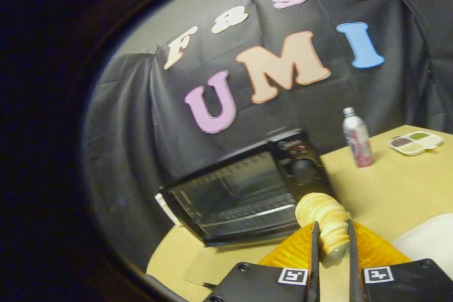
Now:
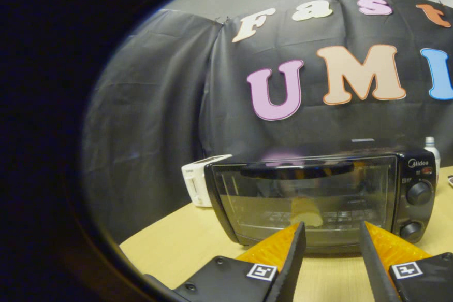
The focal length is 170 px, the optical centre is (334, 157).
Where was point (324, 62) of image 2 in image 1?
[245, 66]
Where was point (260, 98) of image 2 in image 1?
[201, 115]
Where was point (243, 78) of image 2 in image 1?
[181, 101]
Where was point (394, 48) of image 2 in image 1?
[309, 33]
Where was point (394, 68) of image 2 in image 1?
[312, 51]
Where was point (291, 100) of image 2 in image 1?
[226, 109]
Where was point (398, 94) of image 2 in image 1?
[321, 74]
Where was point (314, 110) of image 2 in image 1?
[249, 112]
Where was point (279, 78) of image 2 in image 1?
[212, 92]
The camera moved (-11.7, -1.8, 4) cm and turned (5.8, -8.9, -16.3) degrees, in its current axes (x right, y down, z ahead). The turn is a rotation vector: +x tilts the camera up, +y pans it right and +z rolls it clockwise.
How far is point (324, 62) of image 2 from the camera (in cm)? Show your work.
Same point in image 1: (245, 66)
Lens distortion: too large to triangulate
Estimated depth ≈ 61.2 cm
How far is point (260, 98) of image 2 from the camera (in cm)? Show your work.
Same point in image 1: (201, 115)
Lens distortion: too large to triangulate
Estimated depth ≈ 67.9 cm
